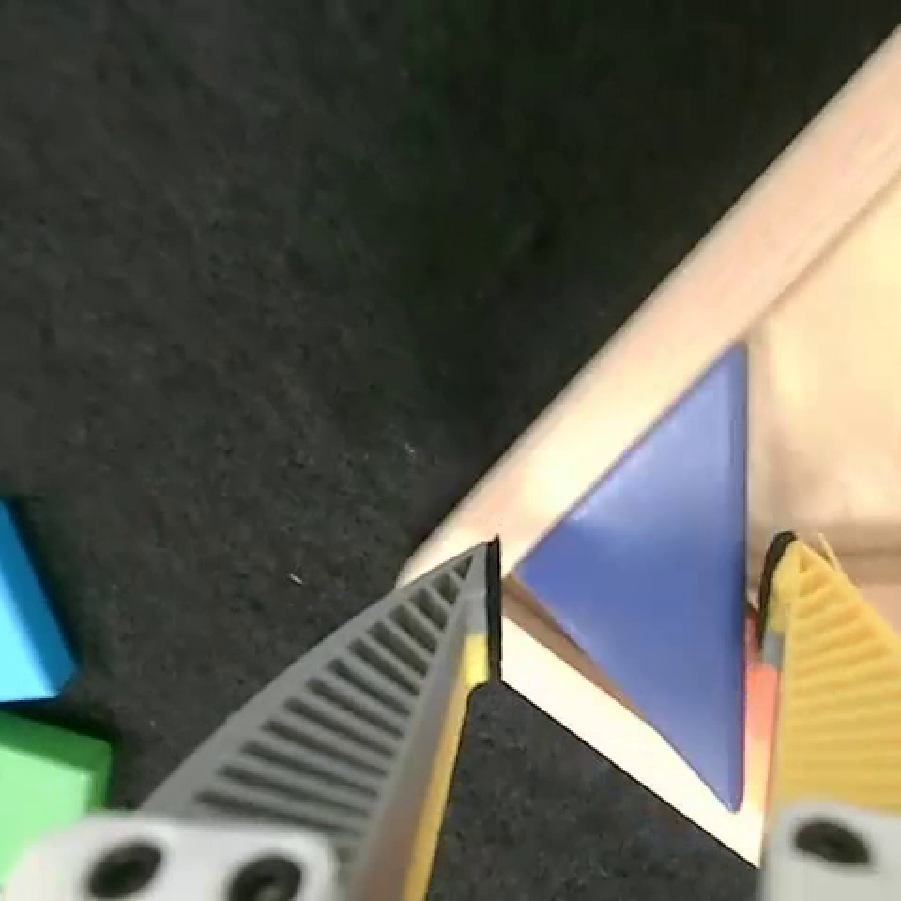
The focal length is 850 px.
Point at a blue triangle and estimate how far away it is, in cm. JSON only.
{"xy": [641, 573], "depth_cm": 12.1}
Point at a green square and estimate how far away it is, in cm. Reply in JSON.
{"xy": [34, 778], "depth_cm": 14.6}
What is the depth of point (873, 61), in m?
0.101
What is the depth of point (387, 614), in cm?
10.4
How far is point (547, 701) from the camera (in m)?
0.135
